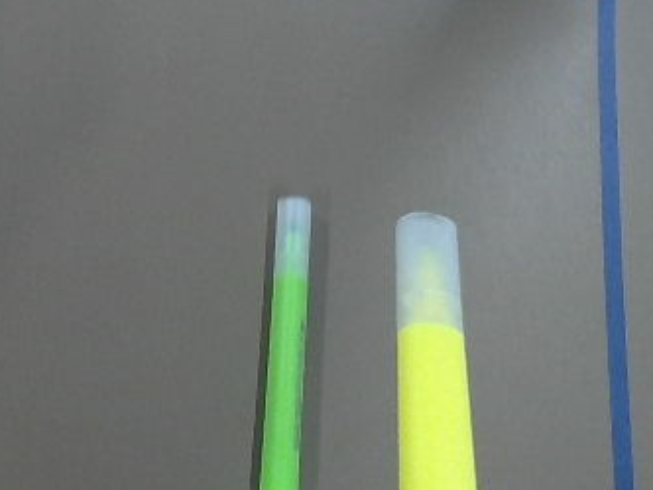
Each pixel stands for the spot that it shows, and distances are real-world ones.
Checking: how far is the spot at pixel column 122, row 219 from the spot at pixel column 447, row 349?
24.5 centimetres
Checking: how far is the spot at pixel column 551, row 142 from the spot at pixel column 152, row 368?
22.4 centimetres
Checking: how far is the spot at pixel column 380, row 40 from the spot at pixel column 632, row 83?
13.7 centimetres
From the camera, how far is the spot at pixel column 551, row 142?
45.7 centimetres
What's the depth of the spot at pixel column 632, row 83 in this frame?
47.6 centimetres
